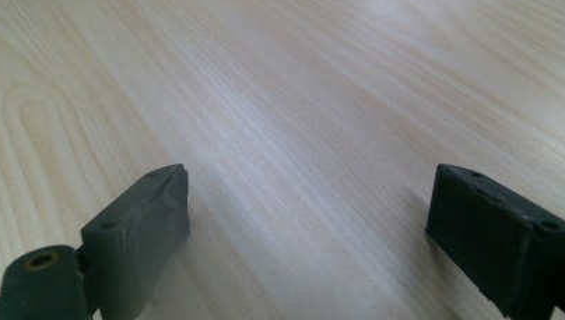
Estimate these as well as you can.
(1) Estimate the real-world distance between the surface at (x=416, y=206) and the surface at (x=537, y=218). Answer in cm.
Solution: 4.8cm
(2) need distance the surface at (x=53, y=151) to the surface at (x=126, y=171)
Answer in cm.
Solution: 3.2cm
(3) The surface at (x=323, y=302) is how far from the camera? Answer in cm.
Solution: 9.4cm
